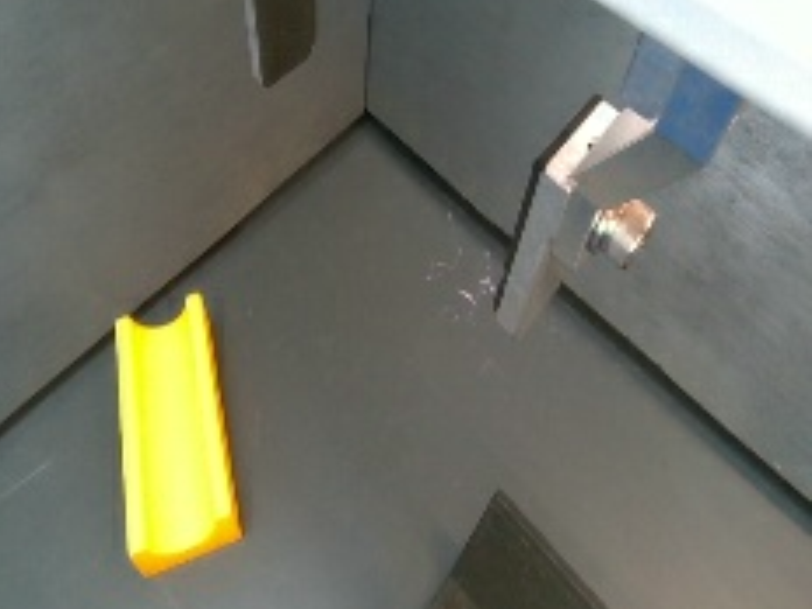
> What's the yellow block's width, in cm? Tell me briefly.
Roughly 5.1 centimetres.
